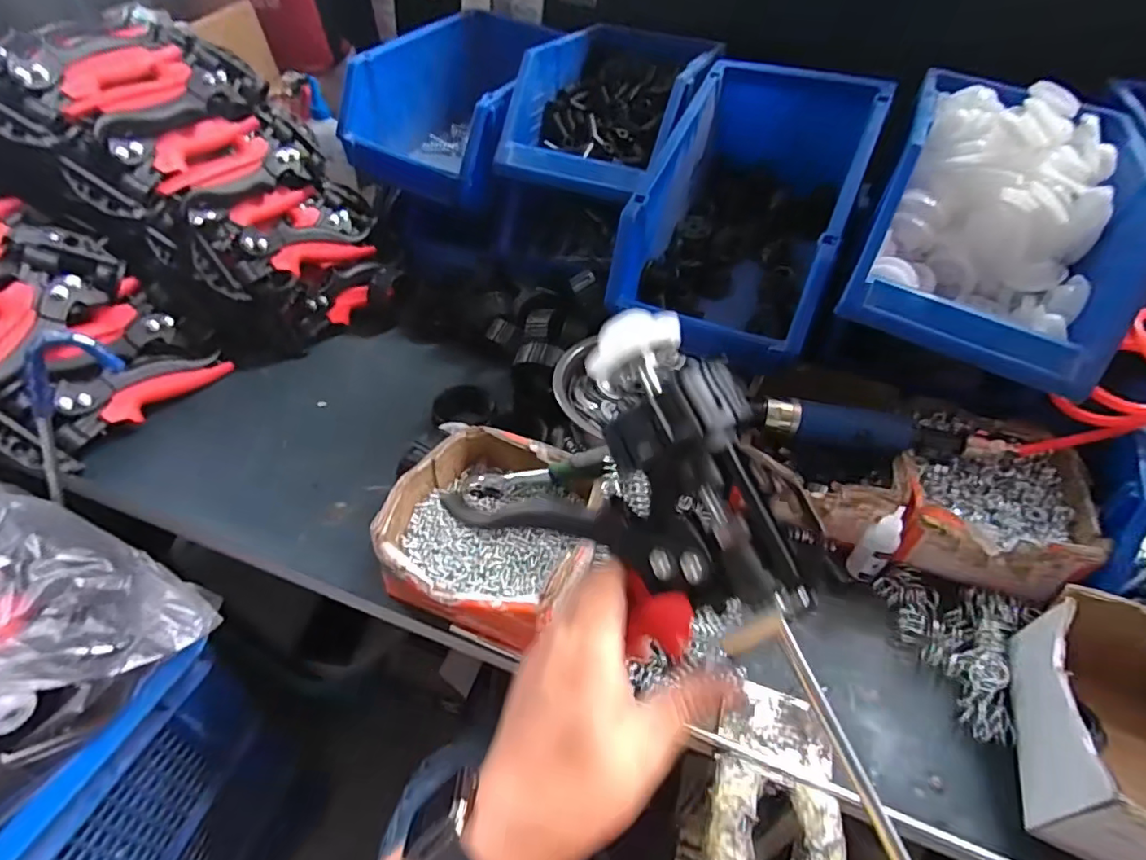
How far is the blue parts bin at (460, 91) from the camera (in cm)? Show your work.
Opposite edges: (478, 11), (411, 195)
Physical size ≈ 28.3 cm
Apparent size = sqrt((478 - 411)^2 + (195 - 11)^2) = 196 px
Focal length ≈ 560 px
Distance = focal length * physical size / apparent size = 560 * 28.3 / 196 = 80.9 cm
